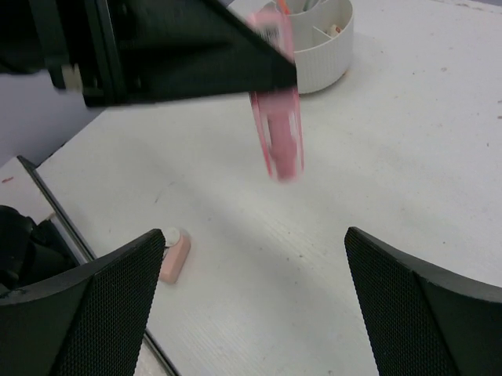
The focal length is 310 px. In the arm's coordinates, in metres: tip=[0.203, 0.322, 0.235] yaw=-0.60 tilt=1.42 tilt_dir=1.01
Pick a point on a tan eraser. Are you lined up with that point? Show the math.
Tan eraser: at (176, 254)
Going straight down, the gripper lands at: (309, 310)
Gap right in the picture ≈ -0.156 m
Gap up in the picture ≈ 0.069 m
Picture right, in the arm's axes = (cos(yaw), sin(yaw)) = (cos(-0.60), sin(-0.60)) = (0.825, -0.565)
Picture up, in the arm's axes = (-sin(yaw), cos(yaw)) = (0.565, 0.825)
Move = gap right * picture right + gap up * picture up = -0.156 * (0.825, -0.565) + 0.069 * (0.565, 0.825) = (-0.090, 0.145) m
New position = tip + move = (0.203, 0.322) + (-0.090, 0.145) = (0.113, 0.467) m
Distance to move = sqrt((-0.090)^2 + 0.145^2) = 0.171 m
Lined up (within 0.02 m)? 0.171 >= 0.02, so no
